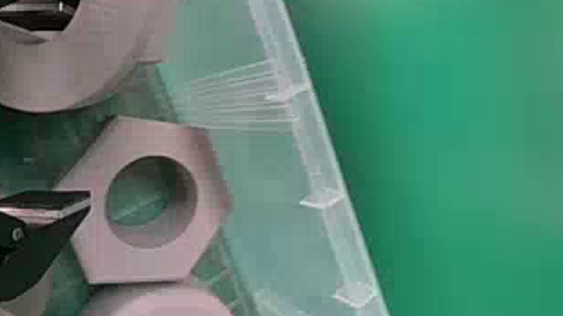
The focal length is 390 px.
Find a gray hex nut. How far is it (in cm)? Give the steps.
Position in the image: (149, 253)
Endpoints: (143, 120), (143, 282)
Apparent size = 282 − 120 = 162 px
True size ≈ 8.6 cm
Depth = focal length × true size / apparent size = 390 × 8.6 / 162 = 20.7 cm
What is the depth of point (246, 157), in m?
0.20
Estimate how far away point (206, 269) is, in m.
0.28
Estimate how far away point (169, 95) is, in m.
0.27
